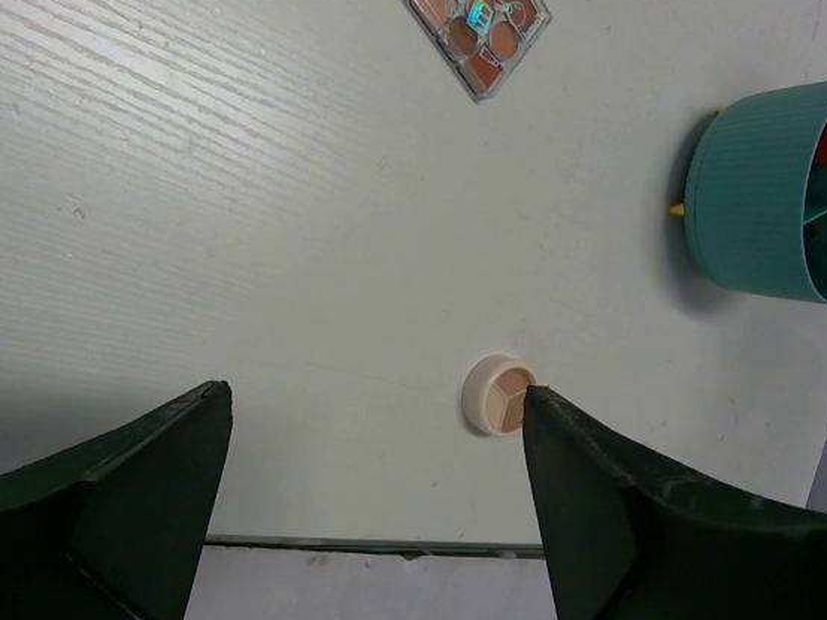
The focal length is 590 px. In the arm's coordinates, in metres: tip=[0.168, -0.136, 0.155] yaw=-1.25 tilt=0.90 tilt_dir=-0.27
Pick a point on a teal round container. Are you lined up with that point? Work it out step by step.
Teal round container: at (756, 242)
Going straight down, the gripper lands at: (204, 320)
Offset right in the picture ≈ 0.335 m
Offset up in the picture ≈ 0.032 m
Picture right, in the arm's axes = (cos(yaw), sin(yaw)) = (cos(-1.25), sin(-1.25)) = (0.315, -0.949)
Picture up, in the arm's axes = (-sin(yaw), cos(yaw)) = (0.949, 0.315)
Move = offset right · picture right + offset up · picture up = 0.335 · (0.315, -0.949) + 0.032 · (0.949, 0.315) = (0.136, -0.308) m
New position = tip + move = (0.168, -0.136) + (0.136, -0.308) = (0.304, -0.444) m
Distance to move = √(0.136² + (-0.308)²) = 0.337 m
Lined up (within 0.02 m)? 0.337 ≥ 0.02, so no
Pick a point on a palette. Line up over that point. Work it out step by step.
Palette: at (484, 14)
Going straight down, the gripper lands at: (204, 320)
Offset right in the picture ≈ 0.152 m
Offset up in the picture ≈ 0.154 m
Picture right, in the arm's axes = (cos(yaw), sin(yaw)) = (cos(-1.25), sin(-1.25)) = (0.315, -0.949)
Picture up, in the arm's axes = (-sin(yaw), cos(yaw)) = (0.949, 0.315)
Move = offset right · picture right + offset up · picture up = 0.152 · (0.315, -0.949) + 0.154 · (0.949, 0.315) = (0.194, -0.096) m
New position = tip + move = (0.168, -0.136) + (0.194, -0.096) = (0.362, -0.232) m
Distance to move = √(0.194² + (-0.096)²) = 0.216 m
Already lined up (within 0.02 m)? 0.216 ≥ 0.02, so no
